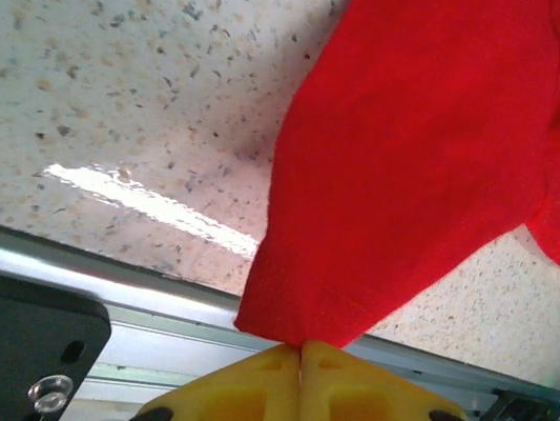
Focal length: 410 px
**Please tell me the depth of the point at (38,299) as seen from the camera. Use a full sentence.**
The point at (38,299) appears at a camera distance of 5.6 inches.

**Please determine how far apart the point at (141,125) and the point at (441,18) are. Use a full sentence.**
A straight line from the point at (141,125) to the point at (441,18) would be 5.0 inches long.

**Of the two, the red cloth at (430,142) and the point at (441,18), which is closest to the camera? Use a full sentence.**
Looking at the red cloth at (430,142) and the point at (441,18), the camera sits closer to the point at (441,18).

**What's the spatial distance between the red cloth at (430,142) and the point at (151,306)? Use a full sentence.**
Measured in 3D, the distance from the red cloth at (430,142) to the point at (151,306) is 5.7 inches.

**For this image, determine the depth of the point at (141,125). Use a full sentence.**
In camera coordinates, the point at (141,125) has a depth of 5.3 inches.

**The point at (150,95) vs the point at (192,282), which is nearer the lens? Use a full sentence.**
When the point at (150,95) and the point at (192,282) are compared by distance to the camera, the closer is the point at (150,95).

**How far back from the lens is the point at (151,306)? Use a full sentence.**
From the viewpoint of this photo, the point at (151,306) is 6.6 inches away.

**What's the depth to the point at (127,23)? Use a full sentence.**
From the viewpoint of this photo, the point at (127,23) is 4.7 inches away.

